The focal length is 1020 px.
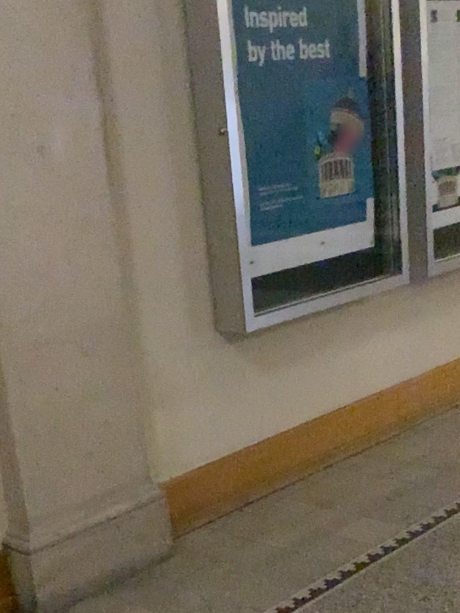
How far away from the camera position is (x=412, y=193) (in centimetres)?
467

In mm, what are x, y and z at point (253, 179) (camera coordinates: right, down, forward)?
(88, -484, 4001)

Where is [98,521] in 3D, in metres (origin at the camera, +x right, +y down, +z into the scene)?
(-0.45, 0.73, 3.42)

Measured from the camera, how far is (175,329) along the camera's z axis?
384 centimetres

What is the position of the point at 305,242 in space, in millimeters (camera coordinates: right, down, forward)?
(310, -259, 4219)

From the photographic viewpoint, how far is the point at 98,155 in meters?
3.38

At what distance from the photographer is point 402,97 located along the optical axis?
4.55m

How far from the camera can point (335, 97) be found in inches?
168

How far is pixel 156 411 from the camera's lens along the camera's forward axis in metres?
3.80

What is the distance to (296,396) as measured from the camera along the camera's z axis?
437 cm

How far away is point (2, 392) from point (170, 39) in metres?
1.43

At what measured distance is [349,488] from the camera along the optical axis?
4.13 meters

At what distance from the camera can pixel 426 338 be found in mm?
4968
